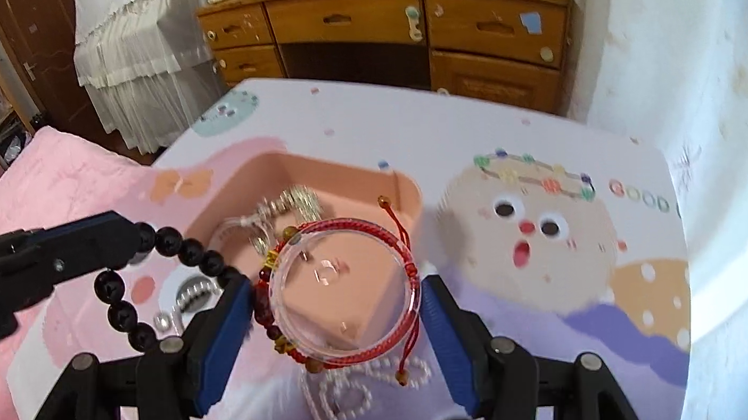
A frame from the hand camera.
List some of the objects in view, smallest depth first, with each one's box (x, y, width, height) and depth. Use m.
1. pink plastic tray: [186, 152, 236, 197], 0.230 m
2. brown wooden door: [430, 51, 130, 62], 0.681 m

